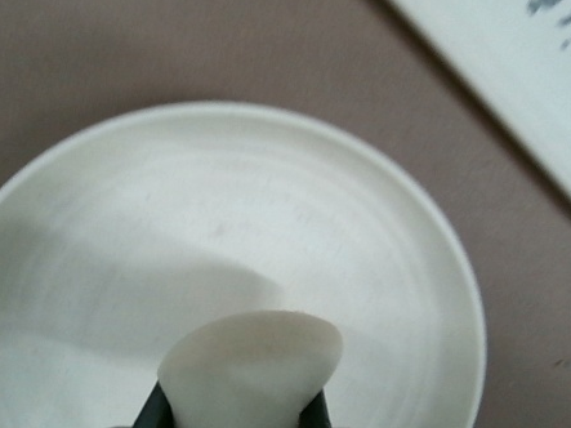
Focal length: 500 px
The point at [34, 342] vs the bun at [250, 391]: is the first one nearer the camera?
Nope
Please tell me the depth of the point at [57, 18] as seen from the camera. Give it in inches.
About 6.6 in.
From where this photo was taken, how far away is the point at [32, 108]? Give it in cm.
I'd estimate 17.2 cm.
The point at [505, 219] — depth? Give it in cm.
The point at [505, 219] sits about 19.9 cm away.
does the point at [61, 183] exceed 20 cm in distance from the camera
Nope
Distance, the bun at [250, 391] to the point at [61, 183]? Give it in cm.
About 9.1 cm, straight-line.
